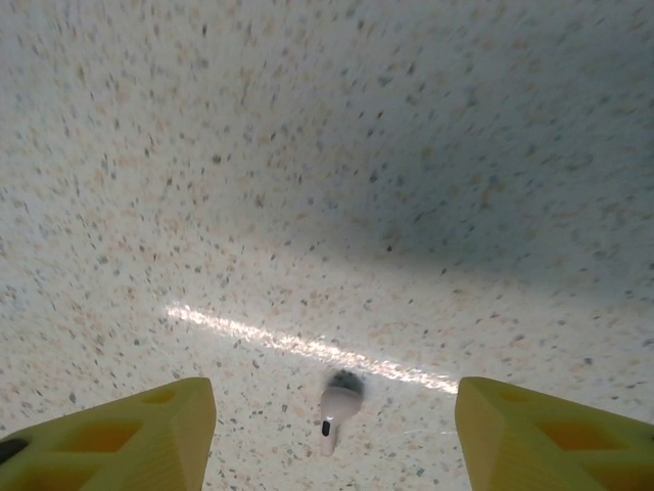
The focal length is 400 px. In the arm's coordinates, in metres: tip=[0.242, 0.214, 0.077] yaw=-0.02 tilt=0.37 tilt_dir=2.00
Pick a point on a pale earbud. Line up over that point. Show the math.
Pale earbud: at (335, 406)
Where the gripper would land: (362, 316)
Gap right in the image: about -0.009 m
Gap up in the image: about -0.034 m
Image right, in the arm's axes = (cos(yaw), sin(yaw)) = (cos(-0.02), sin(-0.02)) = (1.000, -0.020)
Image up, in the arm's axes = (-sin(yaw), cos(yaw)) = (0.020, 1.000)
Move = gap right * image right + gap up * image up = -0.009 * (1.000, -0.020) + (-0.034) * (0.020, 1.000) = (-0.010, -0.034) m
New position = tip + move = (0.242, 0.214) + (-0.010, -0.034) = (0.232, 0.180) m
Distance to move = sqrt((-0.010)^2 + (-0.034)^2) = 0.035 m
Lined up already (within 0.02 m)? 0.035 >= 0.02, so no
